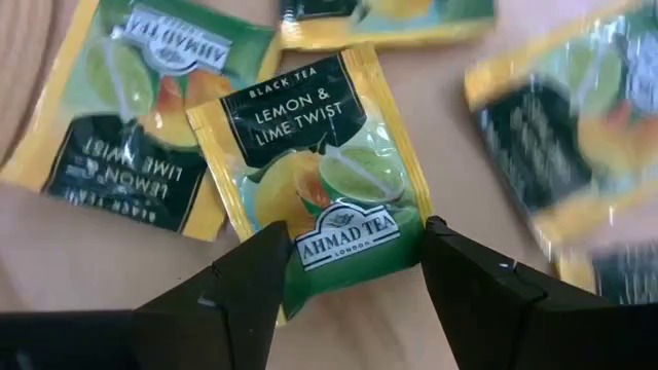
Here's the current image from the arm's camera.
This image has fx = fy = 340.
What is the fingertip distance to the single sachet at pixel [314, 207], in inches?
That's about 0.8 in.
